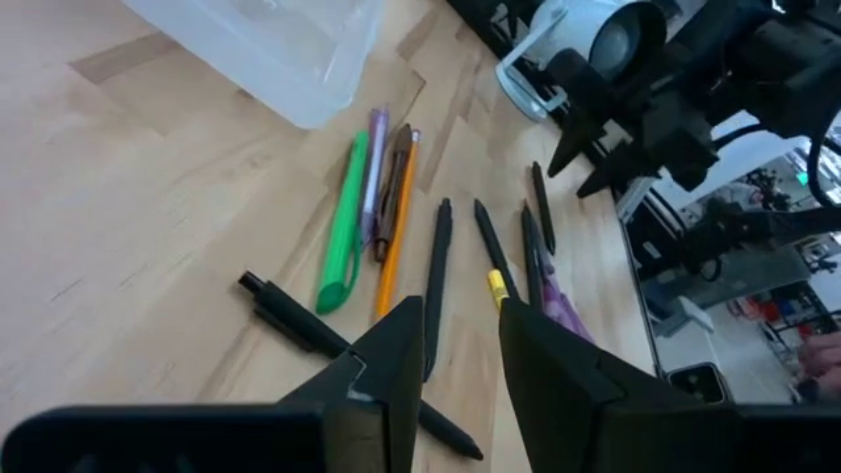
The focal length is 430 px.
<question>Someone meant to say 'the right one' of the yellow marker at 494,276 and the green marker at 346,237, as the camera sees them, but said 'the left one' by mistake. Which did they intend, the green marker at 346,237 or the yellow marker at 494,276?</question>
<answer>the yellow marker</answer>
<question>If the yellow marker at 494,276 and the green marker at 346,237 were packed in a box in reverse order from how the photo shows them, which side would the green marker at 346,237 be on, right or left?</question>
<answer>right</answer>
